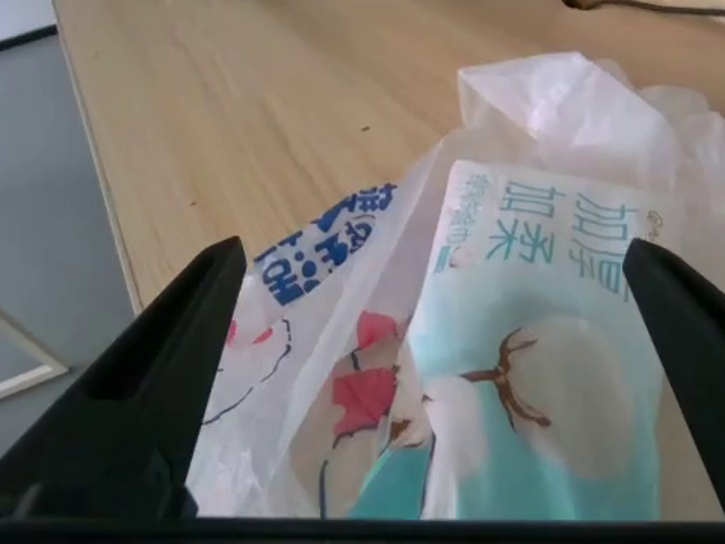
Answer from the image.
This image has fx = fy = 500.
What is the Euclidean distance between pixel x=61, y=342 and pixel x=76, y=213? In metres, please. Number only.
0.50
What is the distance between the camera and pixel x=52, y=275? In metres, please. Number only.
1.47
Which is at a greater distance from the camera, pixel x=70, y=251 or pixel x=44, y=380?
pixel x=70, y=251
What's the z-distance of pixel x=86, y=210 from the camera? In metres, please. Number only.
1.64
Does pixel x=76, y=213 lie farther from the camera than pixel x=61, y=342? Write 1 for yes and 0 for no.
1
